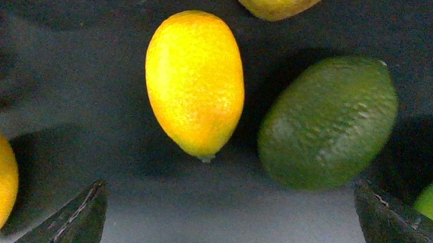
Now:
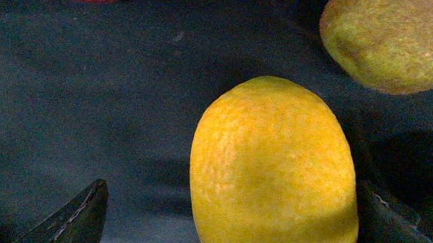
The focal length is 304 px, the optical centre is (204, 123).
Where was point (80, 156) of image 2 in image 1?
[81, 86]
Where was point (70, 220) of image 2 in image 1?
on the gripper
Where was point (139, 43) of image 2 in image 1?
[119, 6]
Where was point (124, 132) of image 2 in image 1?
[110, 67]
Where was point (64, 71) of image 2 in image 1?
[68, 28]
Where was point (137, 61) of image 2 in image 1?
[118, 18]
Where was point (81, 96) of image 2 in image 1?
[80, 45]
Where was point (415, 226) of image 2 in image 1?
on the gripper
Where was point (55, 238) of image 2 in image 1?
on the gripper
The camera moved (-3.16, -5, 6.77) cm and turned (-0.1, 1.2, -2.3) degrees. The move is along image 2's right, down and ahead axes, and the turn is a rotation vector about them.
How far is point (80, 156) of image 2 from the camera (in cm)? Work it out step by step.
Match in image 1: (81, 86)
Lens distortion: small
Corrected for the turn = (81, 86) rotated by (0.1, -1.2, 2.3) degrees = (75, 80)
Shift in y = 80 − 156 = -76 px
Pixels from centre = 80 − 123 = -43 px
Depth = (focal length × move down − pixels from centre × move ahead) / shift = (304 × (-5) − (-43) × 6.77) / (-76) = (-1520 − (-291.11)) / (-76) = -1228.89 / (-76) = 16.2 cm
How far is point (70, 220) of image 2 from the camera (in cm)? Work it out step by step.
Match in image 1: it moves with the camera, so can't triangulate
Estimated depth ≈ 7.8 cm
